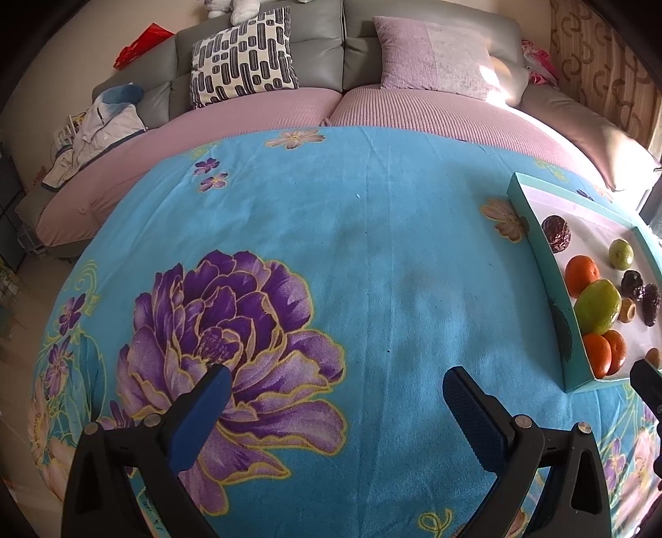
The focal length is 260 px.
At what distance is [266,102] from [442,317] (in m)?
0.692

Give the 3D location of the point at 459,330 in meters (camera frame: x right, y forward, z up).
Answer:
(0.080, 0.149, -0.025)

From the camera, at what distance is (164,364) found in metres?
0.142

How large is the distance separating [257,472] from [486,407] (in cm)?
11.6

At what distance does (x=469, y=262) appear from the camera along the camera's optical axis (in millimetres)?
181

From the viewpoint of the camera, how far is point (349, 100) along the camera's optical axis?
1.753 ft

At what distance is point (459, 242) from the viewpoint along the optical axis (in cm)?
19.4

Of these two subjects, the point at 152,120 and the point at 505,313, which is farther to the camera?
the point at 152,120

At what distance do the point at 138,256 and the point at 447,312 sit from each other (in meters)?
0.289

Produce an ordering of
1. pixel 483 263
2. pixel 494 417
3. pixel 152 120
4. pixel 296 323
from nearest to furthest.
pixel 494 417
pixel 296 323
pixel 483 263
pixel 152 120

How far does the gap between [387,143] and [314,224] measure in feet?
0.632

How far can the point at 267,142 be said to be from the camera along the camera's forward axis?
1.076 feet

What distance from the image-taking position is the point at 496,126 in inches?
14.75

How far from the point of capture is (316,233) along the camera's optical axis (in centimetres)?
20.8

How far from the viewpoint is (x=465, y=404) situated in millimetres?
84

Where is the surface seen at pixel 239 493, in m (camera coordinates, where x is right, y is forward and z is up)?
(-0.052, 0.099, -0.110)

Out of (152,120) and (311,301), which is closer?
(311,301)

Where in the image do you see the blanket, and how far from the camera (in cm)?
(372, 248), 19.4 cm
